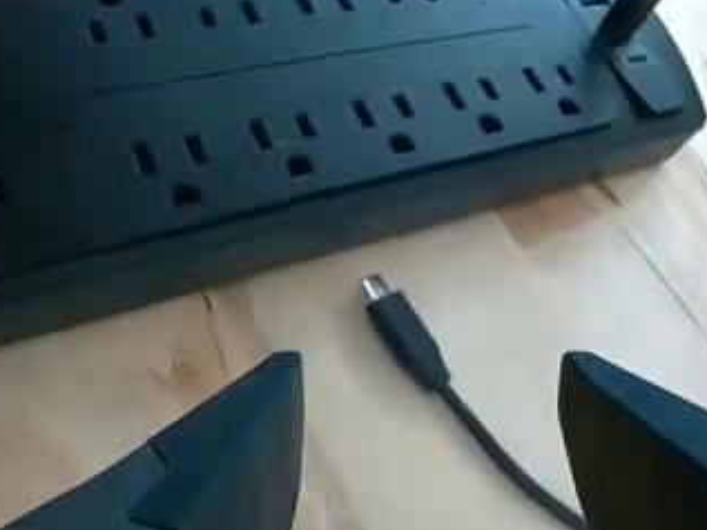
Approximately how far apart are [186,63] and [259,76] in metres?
0.02

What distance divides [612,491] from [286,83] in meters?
0.15

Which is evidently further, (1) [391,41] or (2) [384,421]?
(1) [391,41]

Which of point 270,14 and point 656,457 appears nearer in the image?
point 656,457

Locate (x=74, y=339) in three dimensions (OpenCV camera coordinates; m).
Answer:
(-0.071, 0.019, 0.189)

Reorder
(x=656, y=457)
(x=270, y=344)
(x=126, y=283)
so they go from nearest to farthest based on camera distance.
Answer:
(x=656, y=457), (x=126, y=283), (x=270, y=344)

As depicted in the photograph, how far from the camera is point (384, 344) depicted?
0.680ft

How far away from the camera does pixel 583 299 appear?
22.9 centimetres

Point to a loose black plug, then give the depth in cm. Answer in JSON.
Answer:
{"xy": [398, 321], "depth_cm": 20.2}

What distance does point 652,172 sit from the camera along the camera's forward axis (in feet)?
0.86

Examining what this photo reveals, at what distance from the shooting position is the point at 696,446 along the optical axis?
7.3 cm

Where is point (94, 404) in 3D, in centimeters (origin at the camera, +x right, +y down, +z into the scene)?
(-6.4, 3.4, 18.3)

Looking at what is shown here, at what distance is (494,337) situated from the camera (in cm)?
21.5

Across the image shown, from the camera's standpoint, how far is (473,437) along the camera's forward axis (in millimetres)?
199

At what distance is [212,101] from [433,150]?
0.204 feet

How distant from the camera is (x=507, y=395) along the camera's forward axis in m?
0.21

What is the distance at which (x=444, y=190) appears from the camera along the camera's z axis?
0.668 feet

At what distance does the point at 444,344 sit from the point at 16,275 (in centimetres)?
11.3
